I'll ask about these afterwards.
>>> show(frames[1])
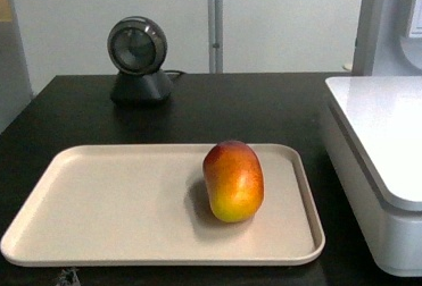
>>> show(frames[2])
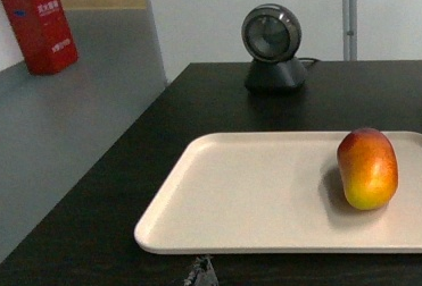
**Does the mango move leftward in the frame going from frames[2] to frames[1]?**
yes

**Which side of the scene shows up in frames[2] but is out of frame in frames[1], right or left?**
left

